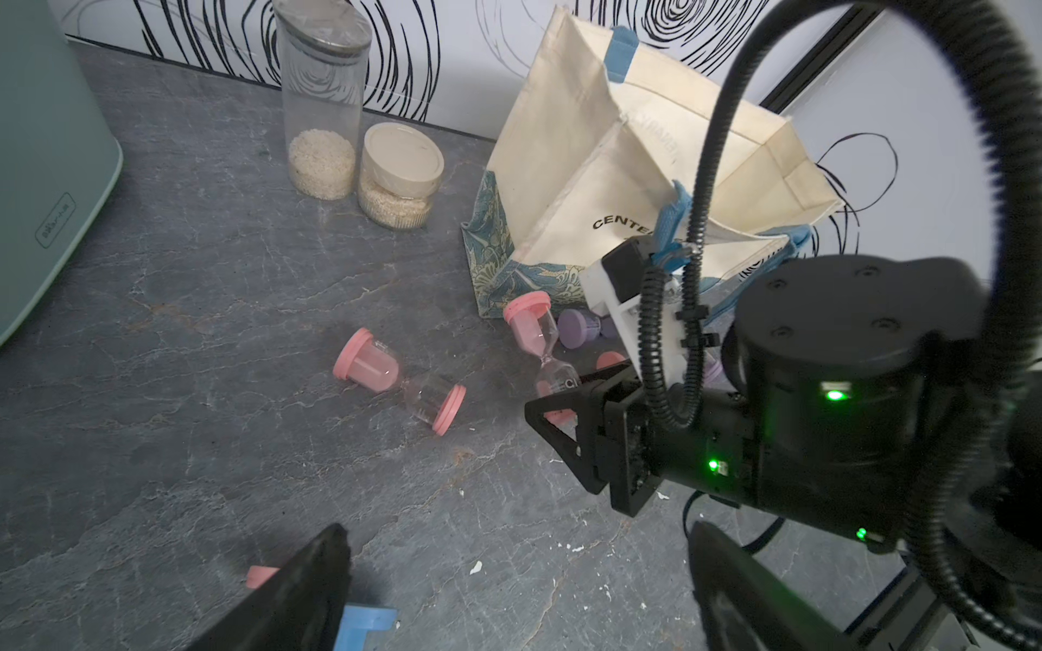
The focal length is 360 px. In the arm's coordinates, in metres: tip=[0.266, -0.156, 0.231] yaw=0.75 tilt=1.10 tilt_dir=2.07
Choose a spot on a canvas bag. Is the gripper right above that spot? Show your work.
Canvas bag: at (598, 141)
Going straight down, the gripper lands at: (381, 563)
Offset right in the image ≈ 0.069 m
Offset up in the image ≈ 0.231 m
Image right, in the arm's axes = (cos(yaw), sin(yaw)) = (cos(0.75), sin(0.75)) = (0.732, 0.682)
Image up, in the arm's axes = (-sin(yaw), cos(yaw)) = (-0.682, 0.732)
Move = offset right · image right + offset up · image up = 0.069 · (0.732, 0.682) + 0.231 · (-0.682, 0.732) = (-0.107, 0.216) m
New position = tip + move = (0.266, -0.156) + (-0.107, 0.216) = (0.159, 0.060) m
Length of the move = √((-0.107)² + 0.216²) = 0.241 m
Lined up (within 0.02 m)? 0.241 ≥ 0.02, so no
